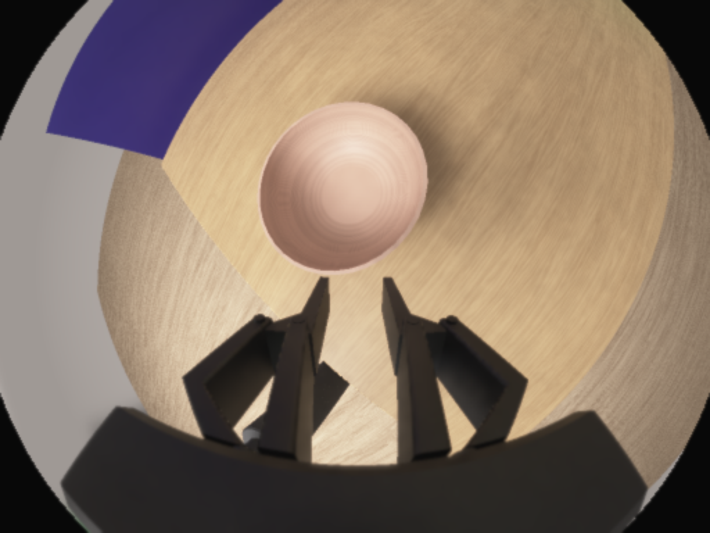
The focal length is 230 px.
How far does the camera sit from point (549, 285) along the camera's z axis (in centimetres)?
16.3

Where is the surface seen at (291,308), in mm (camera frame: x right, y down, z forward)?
(-68, 46, 245)

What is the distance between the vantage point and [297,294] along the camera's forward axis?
0.794 feet

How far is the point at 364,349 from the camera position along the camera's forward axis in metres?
0.222

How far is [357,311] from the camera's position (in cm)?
22.2

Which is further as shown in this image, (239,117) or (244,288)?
(244,288)

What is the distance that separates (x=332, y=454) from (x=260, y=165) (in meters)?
1.556

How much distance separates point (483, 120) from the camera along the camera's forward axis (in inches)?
6.83

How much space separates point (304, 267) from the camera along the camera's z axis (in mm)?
181

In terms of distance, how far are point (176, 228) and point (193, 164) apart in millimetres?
1635

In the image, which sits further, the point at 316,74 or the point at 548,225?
the point at 316,74

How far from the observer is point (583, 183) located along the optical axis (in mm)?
143

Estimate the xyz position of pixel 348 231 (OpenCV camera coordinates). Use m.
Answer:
(-0.006, -0.033, 0.216)

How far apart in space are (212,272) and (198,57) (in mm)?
1287

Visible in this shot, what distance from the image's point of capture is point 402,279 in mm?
207

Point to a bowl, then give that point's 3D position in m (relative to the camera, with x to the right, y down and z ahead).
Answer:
(341,188), at (-0.013, -0.076, 0.217)

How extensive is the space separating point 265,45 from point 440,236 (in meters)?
0.425

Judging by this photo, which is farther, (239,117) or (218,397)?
(239,117)
